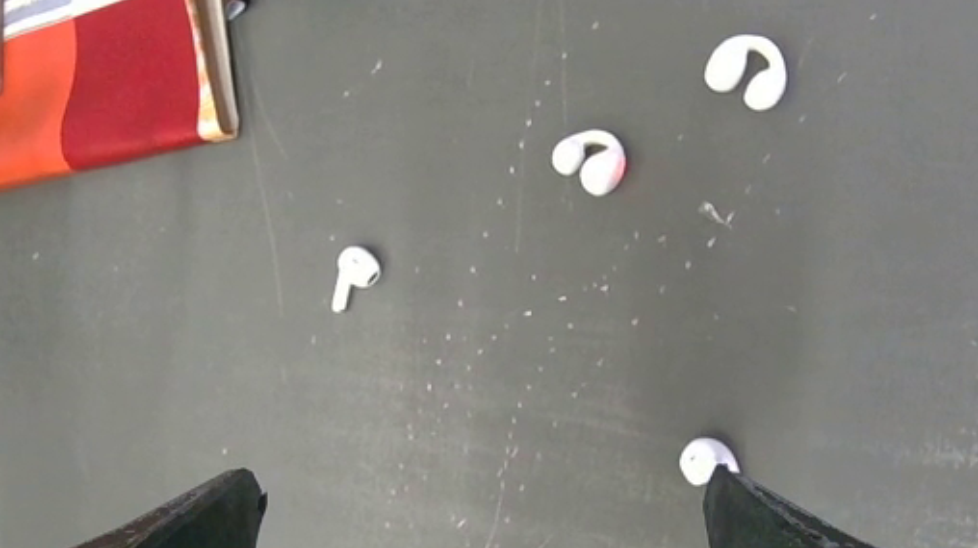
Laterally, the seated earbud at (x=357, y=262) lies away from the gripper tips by 2.3 inches left.
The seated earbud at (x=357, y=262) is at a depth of 13.2 inches.
